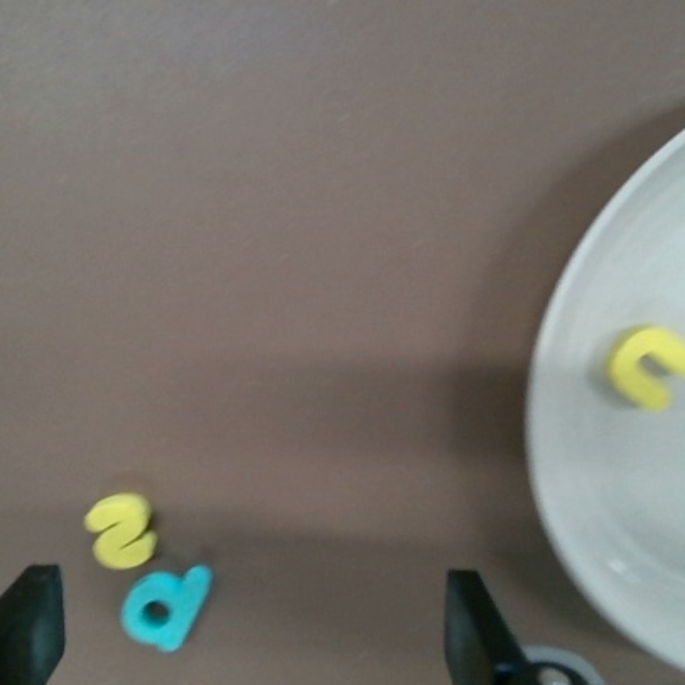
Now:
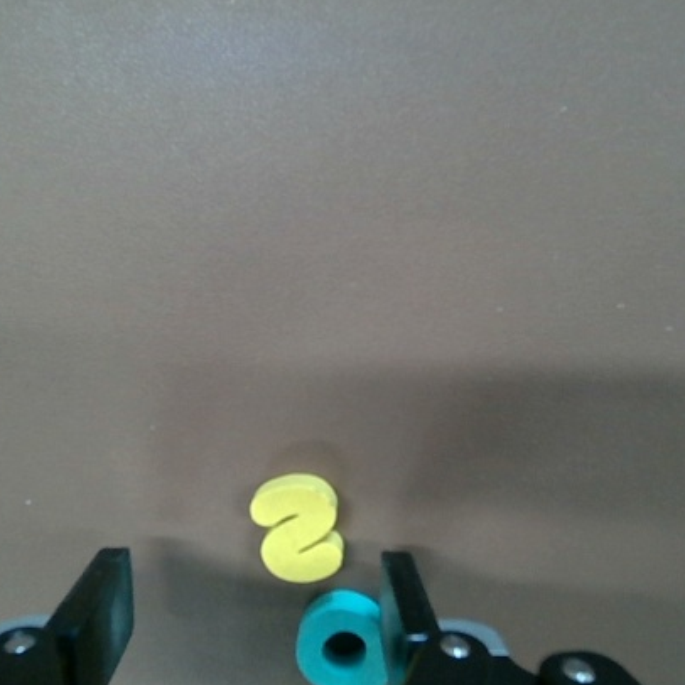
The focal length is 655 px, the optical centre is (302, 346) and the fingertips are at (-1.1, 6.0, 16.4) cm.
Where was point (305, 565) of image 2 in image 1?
[124, 557]
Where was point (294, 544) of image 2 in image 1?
[117, 543]
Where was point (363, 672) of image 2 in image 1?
[169, 627]
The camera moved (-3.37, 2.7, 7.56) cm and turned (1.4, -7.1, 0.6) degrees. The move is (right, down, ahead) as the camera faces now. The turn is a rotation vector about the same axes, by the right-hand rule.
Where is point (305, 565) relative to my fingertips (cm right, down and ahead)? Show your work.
Same point in image 1: (124, 557)
Lens distortion: small
With the camera's turn undone = (124, 557) rotated by (-1.4, 7.1, -0.6) degrees = (210, 571)
Disparity in x = 210 − 305 = -95 px
Pixels from centre = 210 − 302 = -92 px
Depth = (focal length × move right − pixels from centre × move ahead) ÷ disparity = (655 × (-3.37) − (-92) × 7.56) ÷ (-95) = (-2207.35 − (-695.52)) ÷ (-95) = -1511.83 ÷ (-95) = 15.9 cm
Right of the camera = (x − centre x) × depth ÷ focal length = (305 − 302) × 15.9 ÷ 655 = 0.1 cm
Down from the camera = (y − centre y) × depth ÷ focal length = (565 − 346) × 15.9 ÷ 655 = 5.3 cm
From the fingertips = (right, down, depth) − fingertips = (0.1, 5.3, 15.9) − (-1.1, 6.0, 16.4) = (1.2, -0.7, -0.5) cm
Between the fingers? yes
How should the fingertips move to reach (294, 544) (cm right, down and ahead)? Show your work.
Same point in image 1: (117, 543)
Lens distortion: small
With the camera's turn undone = (117, 543) rotated by (-1.4, 7.1, -0.6) degrees = (203, 557)
Disparity in x = 203 − 294 = -91 px
Pixels from centre = 203 − 302 = -99 px
Depth = (focal length × move right − pixels from centre × move ahead) ÷ disparity = (655 × (-3.37) − (-99) × 7.56) ÷ (-91) = (-2207.35 − (-748.44)) ÷ (-91) = -1458.91 ÷ (-91) = 16.0 cm
Right of the camera = (x − centre x) × depth ÷ focal length = (294 − 302) × 16.0 ÷ 655 = -0.2 cm
Down from the camera = (y − centre y) × depth ÷ focal length = (544 − 346) × 16.0 ÷ 655 = 4.8 cm
From the fingertips = (right, down, depth) − fingertips = (-0.2, 4.8, 16.0) − (-1.1, 6.0, 16.4) = (0.9, -1.2, -0.4) cm
Between the fingers? maybe
